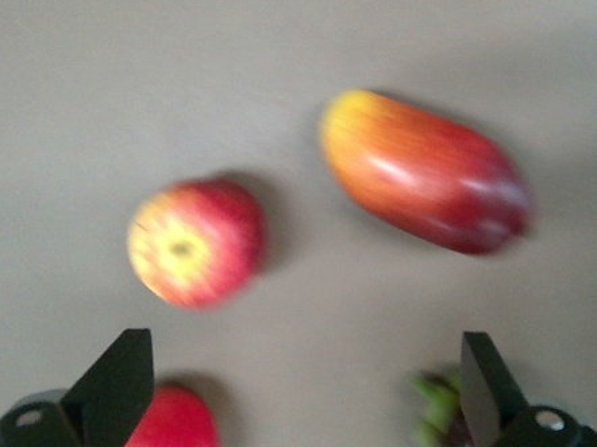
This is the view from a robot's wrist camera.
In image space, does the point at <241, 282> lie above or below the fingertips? above
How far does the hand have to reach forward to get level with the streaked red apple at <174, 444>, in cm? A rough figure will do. approx. 12 cm
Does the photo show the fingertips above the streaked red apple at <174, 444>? yes
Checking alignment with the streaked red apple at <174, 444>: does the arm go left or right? left
